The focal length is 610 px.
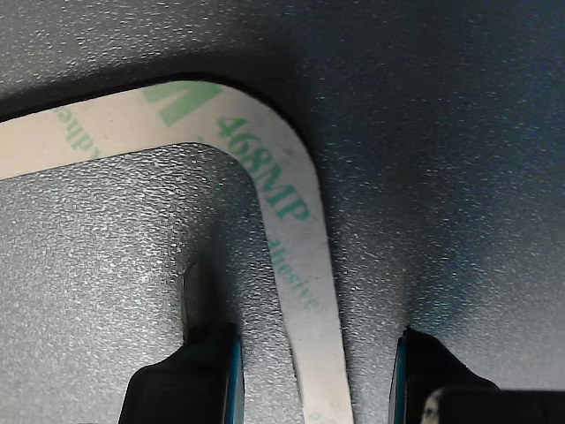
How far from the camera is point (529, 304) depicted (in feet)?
0.41

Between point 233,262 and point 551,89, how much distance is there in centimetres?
6.9

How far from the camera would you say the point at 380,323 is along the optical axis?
12.4 centimetres

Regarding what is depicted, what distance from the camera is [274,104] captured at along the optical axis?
101 millimetres

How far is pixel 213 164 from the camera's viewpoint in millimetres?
106

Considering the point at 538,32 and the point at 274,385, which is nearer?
the point at 538,32

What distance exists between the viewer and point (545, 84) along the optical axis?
0.10 metres

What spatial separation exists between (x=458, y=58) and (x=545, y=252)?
47 millimetres

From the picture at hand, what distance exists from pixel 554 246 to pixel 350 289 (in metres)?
0.04

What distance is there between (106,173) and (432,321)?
72 millimetres

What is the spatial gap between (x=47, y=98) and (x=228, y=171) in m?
0.04

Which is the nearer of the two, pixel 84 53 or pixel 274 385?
pixel 84 53

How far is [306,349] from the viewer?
12.4 centimetres

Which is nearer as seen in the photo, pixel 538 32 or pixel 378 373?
pixel 538 32

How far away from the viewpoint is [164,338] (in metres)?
0.12

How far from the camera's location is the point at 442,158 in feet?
0.35

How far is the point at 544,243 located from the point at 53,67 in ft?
0.33

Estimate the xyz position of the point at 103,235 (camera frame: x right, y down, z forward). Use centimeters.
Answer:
(-3.6, 0.2, 11.2)

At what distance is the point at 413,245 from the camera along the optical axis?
0.379ft

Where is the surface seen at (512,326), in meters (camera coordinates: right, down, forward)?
(0.049, 0.022, 0.126)

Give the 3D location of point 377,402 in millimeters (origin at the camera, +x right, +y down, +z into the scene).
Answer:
(20, 41, 135)
